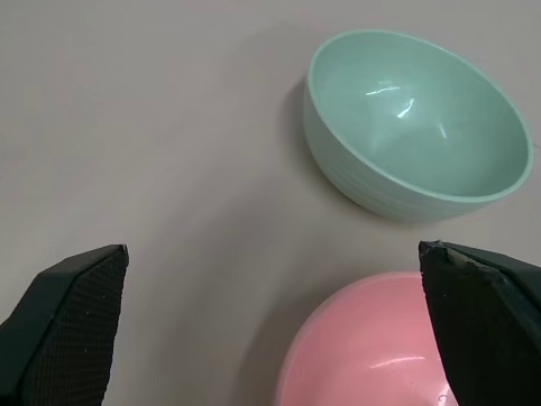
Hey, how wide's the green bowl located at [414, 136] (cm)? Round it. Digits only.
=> 13
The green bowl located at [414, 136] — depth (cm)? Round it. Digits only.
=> 29
